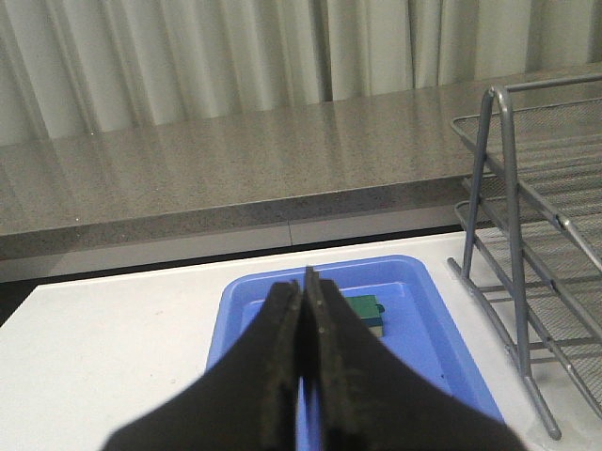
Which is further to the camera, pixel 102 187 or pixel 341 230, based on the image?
pixel 102 187

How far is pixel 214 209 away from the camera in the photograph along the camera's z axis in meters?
0.70

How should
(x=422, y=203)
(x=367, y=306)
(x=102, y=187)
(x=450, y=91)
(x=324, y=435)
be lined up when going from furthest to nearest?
(x=450, y=91) > (x=102, y=187) > (x=422, y=203) > (x=367, y=306) > (x=324, y=435)

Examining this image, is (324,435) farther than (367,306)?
No

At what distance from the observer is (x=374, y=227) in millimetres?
729

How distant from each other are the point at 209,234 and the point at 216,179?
129mm

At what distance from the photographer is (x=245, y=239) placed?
731 mm

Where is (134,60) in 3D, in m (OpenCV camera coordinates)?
(-0.437, -0.376, 1.211)

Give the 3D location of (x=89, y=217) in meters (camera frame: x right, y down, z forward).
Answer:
(-0.334, 0.020, 0.732)

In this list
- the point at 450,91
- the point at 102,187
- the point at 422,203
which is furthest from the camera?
the point at 450,91

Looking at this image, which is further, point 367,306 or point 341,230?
point 341,230

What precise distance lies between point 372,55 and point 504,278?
886 millimetres

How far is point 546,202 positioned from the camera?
1.175 feet

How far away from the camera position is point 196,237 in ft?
2.38

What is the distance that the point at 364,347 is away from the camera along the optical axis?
84 millimetres

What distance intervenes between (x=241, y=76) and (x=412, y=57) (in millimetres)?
472

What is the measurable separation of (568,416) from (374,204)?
373mm

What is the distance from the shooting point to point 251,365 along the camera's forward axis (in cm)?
7.8

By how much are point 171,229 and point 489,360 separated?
1.565 ft

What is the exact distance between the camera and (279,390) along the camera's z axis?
0.07 m

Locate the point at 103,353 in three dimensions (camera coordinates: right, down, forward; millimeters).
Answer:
(-244, 184, 573)

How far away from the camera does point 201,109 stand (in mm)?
1279

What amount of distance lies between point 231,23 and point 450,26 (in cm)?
57.2
